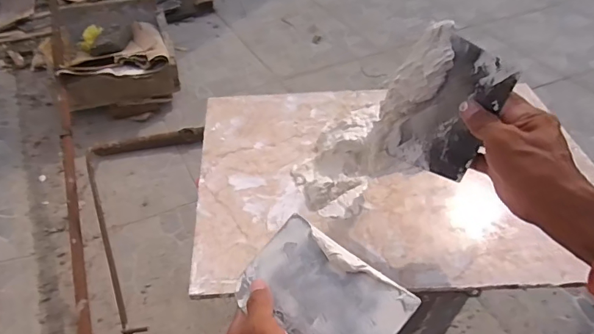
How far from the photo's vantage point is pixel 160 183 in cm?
105.8

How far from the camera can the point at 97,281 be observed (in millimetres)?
864

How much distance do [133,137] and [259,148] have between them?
2.250 feet

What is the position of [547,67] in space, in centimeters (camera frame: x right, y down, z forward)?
(78.9, -31.3, 155.9)

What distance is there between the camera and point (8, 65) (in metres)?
1.399

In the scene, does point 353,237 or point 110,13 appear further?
point 110,13

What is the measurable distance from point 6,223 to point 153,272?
0.366 m

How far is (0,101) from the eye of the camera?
1254mm

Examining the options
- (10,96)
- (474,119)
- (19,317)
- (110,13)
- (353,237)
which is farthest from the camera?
(110,13)

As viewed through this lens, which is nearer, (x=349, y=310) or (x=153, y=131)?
(x=349, y=310)

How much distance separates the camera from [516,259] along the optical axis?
0.502 meters

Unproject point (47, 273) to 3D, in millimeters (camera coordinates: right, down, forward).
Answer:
(-519, 222, 866)

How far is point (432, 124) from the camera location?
1.575 feet

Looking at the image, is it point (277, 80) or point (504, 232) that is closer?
point (504, 232)

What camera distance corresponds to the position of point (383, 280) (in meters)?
0.339

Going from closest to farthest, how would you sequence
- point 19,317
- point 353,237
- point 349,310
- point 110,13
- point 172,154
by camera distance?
1. point 349,310
2. point 353,237
3. point 19,317
4. point 172,154
5. point 110,13

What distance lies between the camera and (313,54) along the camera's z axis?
1524 millimetres

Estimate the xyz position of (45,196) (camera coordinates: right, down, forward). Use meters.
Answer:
(-0.608, 0.072, 1.015)

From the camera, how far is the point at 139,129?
47.84 inches

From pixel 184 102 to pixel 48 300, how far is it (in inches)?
26.93

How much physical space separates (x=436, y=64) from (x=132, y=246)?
2.410 ft

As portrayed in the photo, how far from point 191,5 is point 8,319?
1.320 metres

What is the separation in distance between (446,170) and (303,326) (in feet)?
0.768
